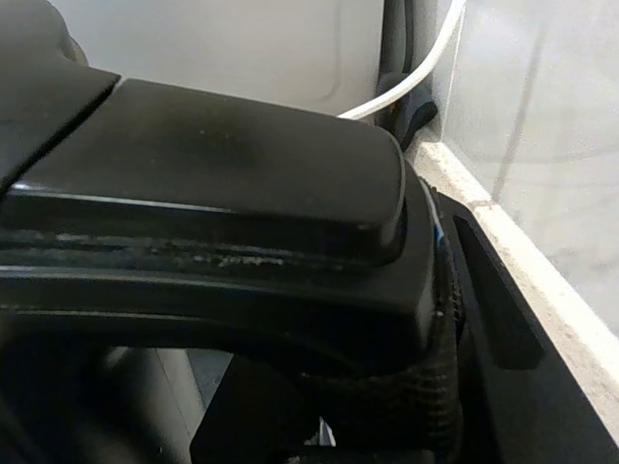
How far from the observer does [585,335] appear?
0.274m

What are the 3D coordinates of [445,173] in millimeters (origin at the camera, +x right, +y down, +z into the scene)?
(116, -50, 407)

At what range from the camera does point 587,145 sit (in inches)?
10.31

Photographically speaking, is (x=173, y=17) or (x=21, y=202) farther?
(x=173, y=17)

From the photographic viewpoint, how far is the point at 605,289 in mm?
264

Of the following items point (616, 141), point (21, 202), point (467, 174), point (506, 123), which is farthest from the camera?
point (467, 174)

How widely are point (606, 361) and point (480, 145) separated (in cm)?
18.0

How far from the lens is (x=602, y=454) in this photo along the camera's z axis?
0.063 m

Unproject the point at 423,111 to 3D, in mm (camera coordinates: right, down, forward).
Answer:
(104, -109, 434)

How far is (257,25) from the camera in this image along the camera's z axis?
389mm

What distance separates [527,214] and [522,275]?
4.1 centimetres

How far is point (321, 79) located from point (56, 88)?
378 millimetres

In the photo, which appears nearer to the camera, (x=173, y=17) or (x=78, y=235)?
(x=78, y=235)

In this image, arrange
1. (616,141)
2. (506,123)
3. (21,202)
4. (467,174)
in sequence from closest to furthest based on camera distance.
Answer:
(21,202)
(616,141)
(506,123)
(467,174)

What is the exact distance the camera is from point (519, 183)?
1.078ft

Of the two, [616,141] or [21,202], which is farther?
[616,141]

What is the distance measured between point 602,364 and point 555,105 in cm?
15.3

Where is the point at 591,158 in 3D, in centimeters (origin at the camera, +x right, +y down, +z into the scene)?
(15.8, -4.1, 26.1)

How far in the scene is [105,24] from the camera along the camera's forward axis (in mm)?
365

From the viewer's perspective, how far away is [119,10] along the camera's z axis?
0.362 meters

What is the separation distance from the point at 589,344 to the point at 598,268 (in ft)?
0.147

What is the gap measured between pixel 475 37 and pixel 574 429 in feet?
1.132

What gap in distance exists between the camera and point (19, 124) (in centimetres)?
6.4
